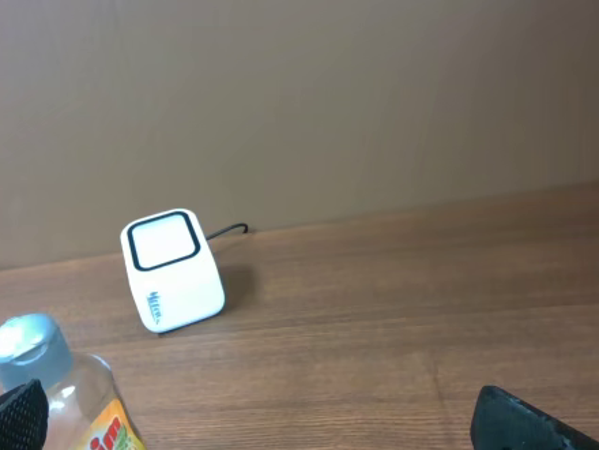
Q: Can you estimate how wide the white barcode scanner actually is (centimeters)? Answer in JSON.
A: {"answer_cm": 8.7}
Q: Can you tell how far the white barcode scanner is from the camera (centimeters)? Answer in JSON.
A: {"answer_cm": 45.0}
